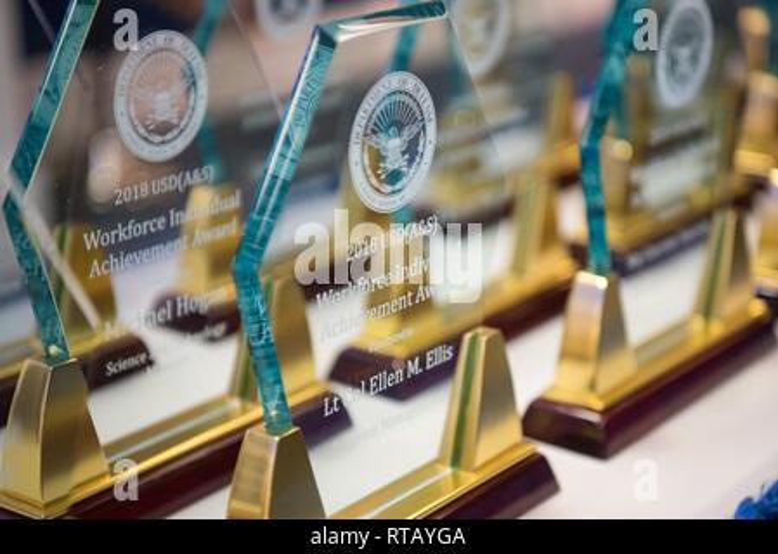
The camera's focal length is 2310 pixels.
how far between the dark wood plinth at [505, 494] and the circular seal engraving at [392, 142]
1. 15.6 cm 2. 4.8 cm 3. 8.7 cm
1. 15.6 cm
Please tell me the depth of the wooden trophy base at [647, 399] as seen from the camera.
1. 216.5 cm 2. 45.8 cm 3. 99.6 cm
3. 99.6 cm
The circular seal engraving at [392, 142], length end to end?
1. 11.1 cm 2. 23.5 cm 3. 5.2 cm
3. 5.2 cm
